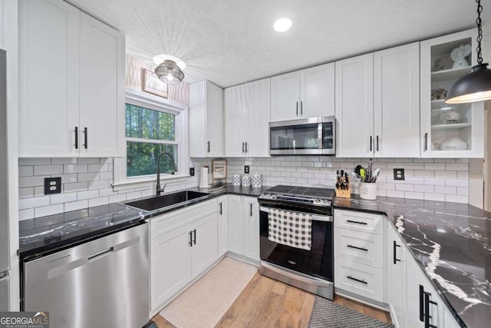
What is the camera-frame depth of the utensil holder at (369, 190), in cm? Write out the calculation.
Edges: (359, 191), (377, 191)
True size across the line of sight ~ 19.0 cm
Size in the image = 377 - 359 = 18 px
Focal length ~ 190 px
Depth = focal length * true size / size in the image = 190 * 19.0 / 18 = 200.6 cm
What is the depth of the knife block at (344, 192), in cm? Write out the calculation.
Edges: (335, 191), (351, 191)
True size across the line of sight ~ 17.9 cm
Size in the image = 351 - 335 = 16 px
Depth = focal length * true size / size in the image = 190 * 17.9 / 16 = 212.6 cm
